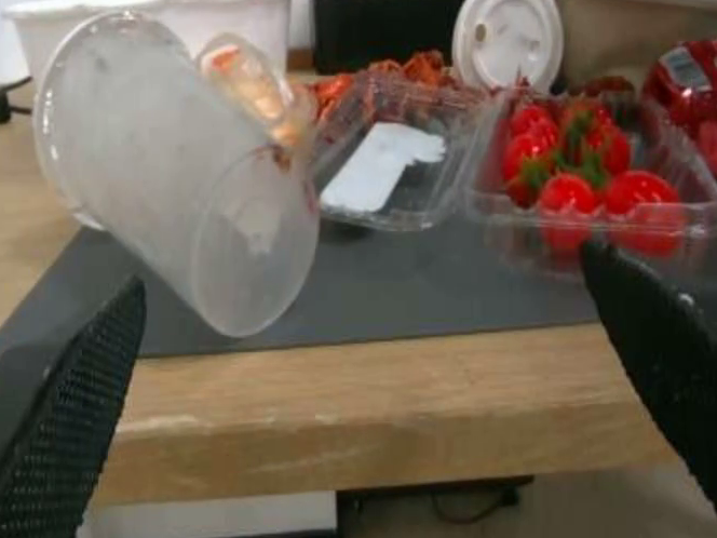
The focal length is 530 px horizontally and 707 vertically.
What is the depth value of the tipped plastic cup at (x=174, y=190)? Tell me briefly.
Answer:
7.0 inches or so.
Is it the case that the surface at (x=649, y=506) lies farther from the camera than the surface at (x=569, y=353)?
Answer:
Yes.
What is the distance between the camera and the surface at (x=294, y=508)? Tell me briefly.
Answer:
Roughly 40.3 inches from the viewpoint.
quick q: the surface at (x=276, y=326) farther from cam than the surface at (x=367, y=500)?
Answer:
No.
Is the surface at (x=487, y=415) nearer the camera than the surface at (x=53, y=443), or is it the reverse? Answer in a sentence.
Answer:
The nearer one is the surface at (x=53, y=443).
